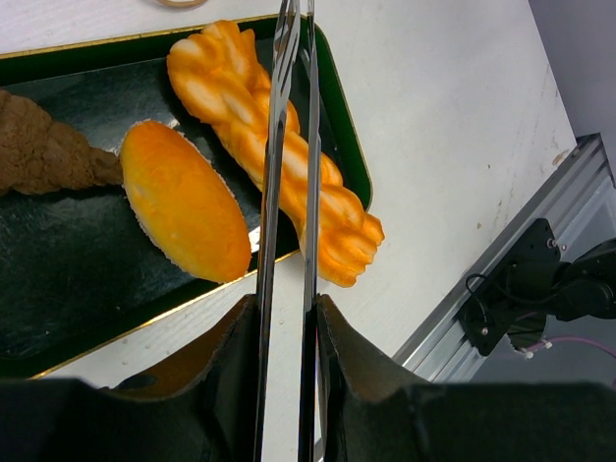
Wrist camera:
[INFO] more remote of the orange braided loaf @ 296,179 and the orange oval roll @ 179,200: The orange braided loaf.
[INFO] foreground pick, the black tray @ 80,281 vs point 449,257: The black tray @ 80,281.
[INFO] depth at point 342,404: 0.067 m.
